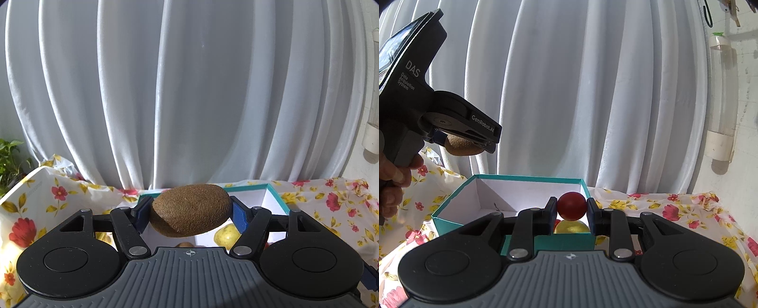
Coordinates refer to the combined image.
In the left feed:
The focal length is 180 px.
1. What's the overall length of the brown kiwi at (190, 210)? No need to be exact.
about 0.06 m
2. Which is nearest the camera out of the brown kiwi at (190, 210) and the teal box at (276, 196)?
the brown kiwi
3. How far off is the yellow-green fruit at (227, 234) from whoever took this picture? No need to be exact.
about 0.32 m
